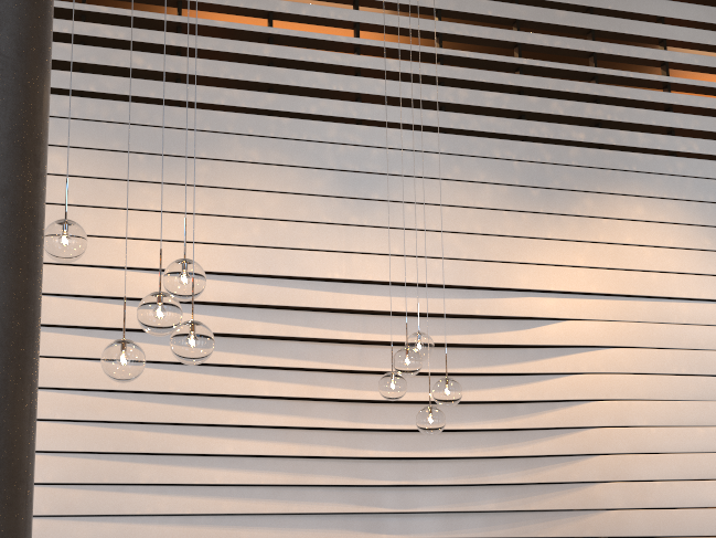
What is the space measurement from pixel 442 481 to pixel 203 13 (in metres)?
4.66

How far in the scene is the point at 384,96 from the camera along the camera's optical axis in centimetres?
656

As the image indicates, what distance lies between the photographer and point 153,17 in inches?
245

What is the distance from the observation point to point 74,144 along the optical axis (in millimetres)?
5845

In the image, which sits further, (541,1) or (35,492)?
(541,1)

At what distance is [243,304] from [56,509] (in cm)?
163

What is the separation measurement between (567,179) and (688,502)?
2294 mm

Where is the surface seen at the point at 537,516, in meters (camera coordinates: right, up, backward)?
(1.22, -1.67, -6.50)

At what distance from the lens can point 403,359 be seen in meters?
5.34

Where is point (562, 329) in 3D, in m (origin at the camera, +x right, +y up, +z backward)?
(1.37, -0.41, -6.53)

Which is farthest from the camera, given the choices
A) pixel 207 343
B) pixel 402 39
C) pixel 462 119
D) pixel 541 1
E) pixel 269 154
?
pixel 402 39

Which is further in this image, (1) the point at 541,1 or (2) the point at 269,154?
(1) the point at 541,1

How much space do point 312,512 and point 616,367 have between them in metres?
2.25

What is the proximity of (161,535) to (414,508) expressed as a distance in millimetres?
1777

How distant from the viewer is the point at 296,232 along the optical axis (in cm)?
611

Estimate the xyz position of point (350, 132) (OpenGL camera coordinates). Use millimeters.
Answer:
(-51, 880, -6392)

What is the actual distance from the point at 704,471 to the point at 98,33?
15.6ft

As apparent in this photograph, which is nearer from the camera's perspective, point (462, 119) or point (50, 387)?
point (50, 387)

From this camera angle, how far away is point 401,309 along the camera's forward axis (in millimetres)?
6246

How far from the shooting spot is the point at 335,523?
252 inches

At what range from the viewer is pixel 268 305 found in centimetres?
602

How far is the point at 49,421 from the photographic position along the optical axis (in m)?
5.48

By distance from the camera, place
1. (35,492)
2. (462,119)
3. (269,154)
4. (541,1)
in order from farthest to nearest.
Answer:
(541,1), (462,119), (269,154), (35,492)
